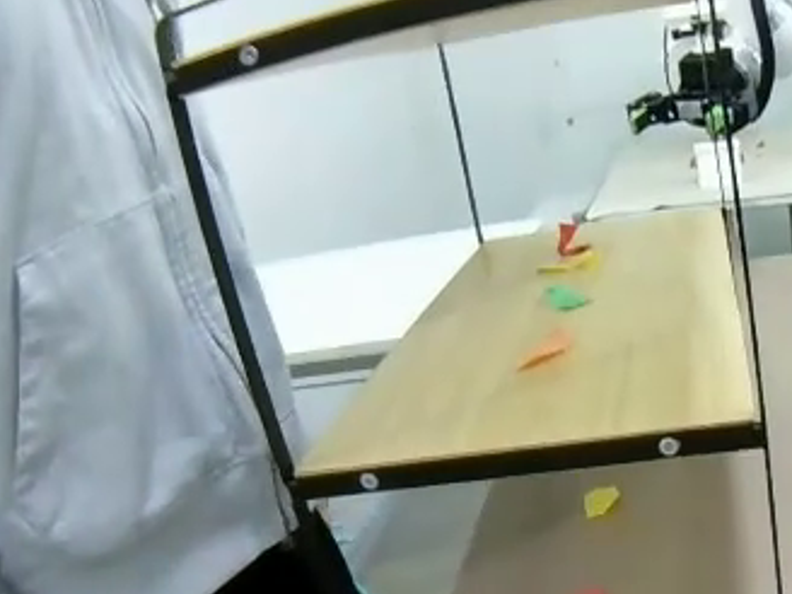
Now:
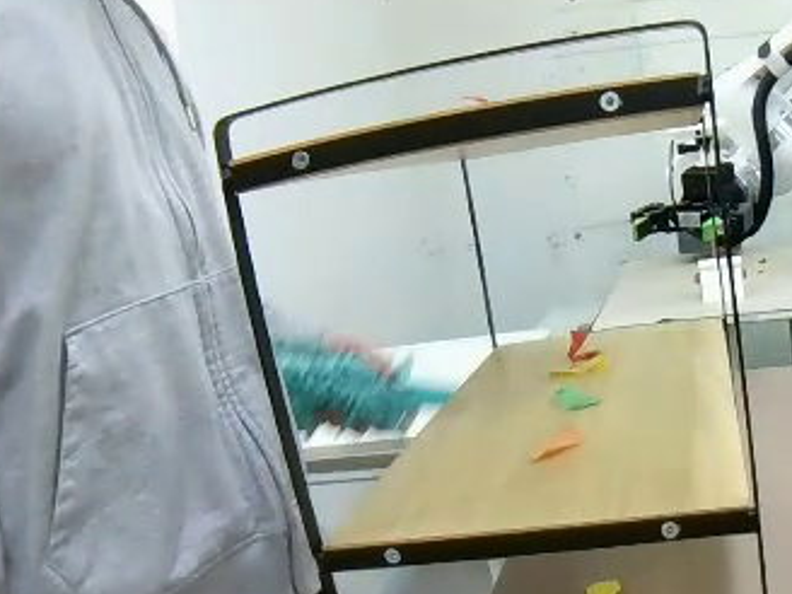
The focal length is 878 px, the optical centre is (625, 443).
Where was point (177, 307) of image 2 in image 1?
[137, 224]
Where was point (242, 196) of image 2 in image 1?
[190, 100]
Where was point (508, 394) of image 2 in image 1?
[494, 294]
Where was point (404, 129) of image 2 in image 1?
[361, 14]
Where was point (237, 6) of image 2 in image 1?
out of view
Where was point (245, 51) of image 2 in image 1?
out of view
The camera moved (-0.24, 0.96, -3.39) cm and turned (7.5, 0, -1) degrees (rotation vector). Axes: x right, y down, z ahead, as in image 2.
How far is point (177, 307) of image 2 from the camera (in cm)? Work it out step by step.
Match in image 1: (137, 224)
Lens distortion: too large to triangulate
Depth by eye ≈ 51.8 cm
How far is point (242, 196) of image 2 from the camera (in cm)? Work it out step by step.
Match in image 1: (190, 100)
Lens distortion: too large to triangulate
Depth by eye ≈ 33.5 cm
